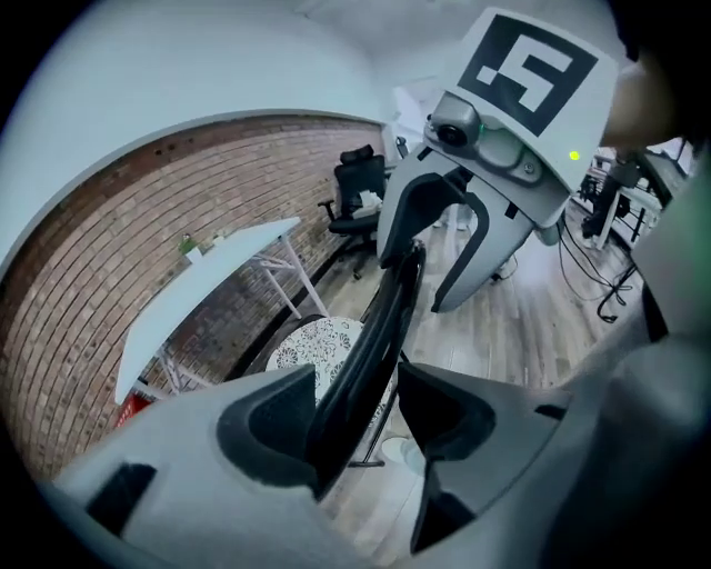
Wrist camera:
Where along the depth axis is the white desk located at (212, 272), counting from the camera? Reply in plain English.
About 44.0 cm from the camera.
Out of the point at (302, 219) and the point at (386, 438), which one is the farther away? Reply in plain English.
The point at (302, 219).
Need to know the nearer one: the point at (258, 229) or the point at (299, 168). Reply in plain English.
The point at (258, 229) is closest.
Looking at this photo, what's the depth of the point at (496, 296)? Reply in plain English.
Close to 94.7 cm.
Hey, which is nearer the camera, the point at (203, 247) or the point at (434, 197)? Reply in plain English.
the point at (434, 197)
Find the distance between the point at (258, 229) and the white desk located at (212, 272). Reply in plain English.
Around 31.5 cm.
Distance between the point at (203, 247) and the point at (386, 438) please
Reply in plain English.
About 132.2 cm apart.
